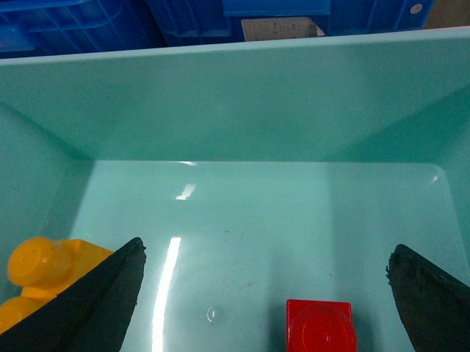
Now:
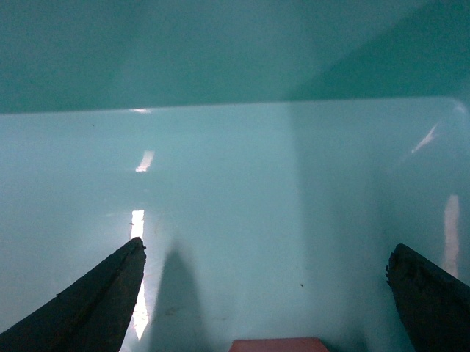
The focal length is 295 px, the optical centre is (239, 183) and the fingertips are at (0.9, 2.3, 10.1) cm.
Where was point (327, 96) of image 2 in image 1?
[352, 160]
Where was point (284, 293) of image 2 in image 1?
[319, 279]
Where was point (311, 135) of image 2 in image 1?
[340, 184]
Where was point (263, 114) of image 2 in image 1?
[309, 169]
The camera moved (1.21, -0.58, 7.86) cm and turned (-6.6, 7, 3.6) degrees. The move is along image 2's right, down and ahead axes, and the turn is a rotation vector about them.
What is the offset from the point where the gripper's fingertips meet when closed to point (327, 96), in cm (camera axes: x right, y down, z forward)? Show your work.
Match in image 1: (352, 160)
Lens distortion: small
With the camera's turn undone = (352, 160) rotated by (6.6, -7, -3.6) degrees = (311, 121)
Parallax in y = 121 - 96 = 25 px
Pixels from centre = 121 - 183 = -62 px
Depth = (focal length * move down - pixels from centre * move ahead) / parallax = (295 * (-0.58) - (-62) * 7.86) / 25 = (-171.1 - (-487.32)) / 25 = 316.22 / 25 = 12.6 cm
Right of the camera = (x - centre x) * depth / focal length = (327 - 239) * 12.6 / 295 = 3.8 cm
Down from the camera = (y - centre y) * depth / focal length = (96 - 183) * 12.6 / 295 = -3.7 cm
From the fingertips = (right, down, depth) - fingertips = (3.8, -3.7, 12.6) - (0.9, 2.3, 10.1) = (2.9, -6.0, 2.5) cm
Would closing now pinch that exact spot? no
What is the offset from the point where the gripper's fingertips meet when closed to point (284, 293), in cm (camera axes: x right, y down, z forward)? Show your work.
Match in image 1: (319, 279)
Lens distortion: small
With the camera's turn undone = (319, 279) rotated by (6.6, -7, -3.6) degrees = (284, 237)
Parallax in y = 237 - 293 = -56 px
Pixels from centre = 237 - 183 = 54 px
Depth = (focal length * move down - pixels from centre * move ahead) / parallax = (295 * (-0.58) - 54 * 7.86) / (-56) = (-171.1 - 424.44) / (-56) = -595.54 / (-56) = 10.6 cm
Right of the camera = (x - centre x) * depth / focal length = (284 - 239) * 10.6 / 295 = 1.6 cm
Down from the camera = (y - centre y) * depth / focal length = (293 - 183) * 10.6 / 295 = 4.0 cm
From the fingertips = (right, down, depth) - fingertips = (1.6, 4.0, 10.6) - (0.9, 2.3, 10.1) = (0.7, 1.7, 0.5) cm
Would closing now pinch that exact spot? maybe
